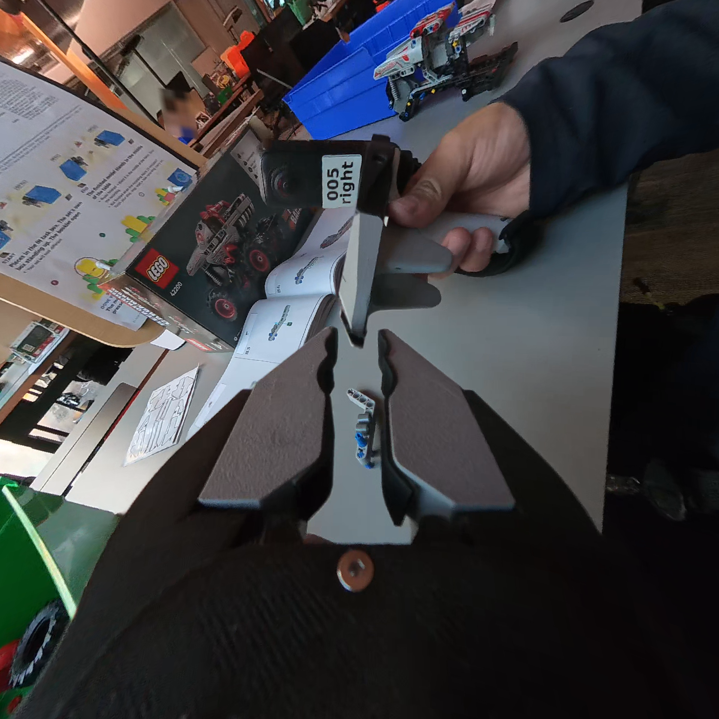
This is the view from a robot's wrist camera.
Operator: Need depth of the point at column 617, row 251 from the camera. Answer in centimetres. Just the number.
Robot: 19.3
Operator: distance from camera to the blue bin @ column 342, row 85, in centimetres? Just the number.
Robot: 53.1
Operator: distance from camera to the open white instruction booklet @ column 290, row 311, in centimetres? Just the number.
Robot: 33.9
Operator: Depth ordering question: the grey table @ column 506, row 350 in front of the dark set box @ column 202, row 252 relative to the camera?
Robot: yes
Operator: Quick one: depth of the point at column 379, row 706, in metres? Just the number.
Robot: 0.038
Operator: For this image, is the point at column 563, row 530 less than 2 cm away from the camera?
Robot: no
